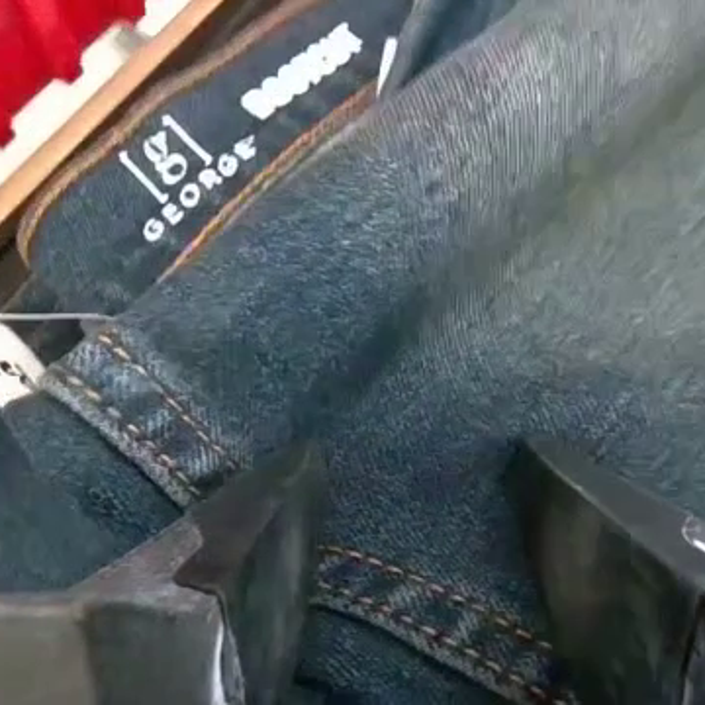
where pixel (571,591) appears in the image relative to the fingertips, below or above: Below.
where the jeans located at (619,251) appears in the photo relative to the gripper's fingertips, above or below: Above.
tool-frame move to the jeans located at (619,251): Right: 39 mm, then up: 34 mm, then forward: 21 mm.
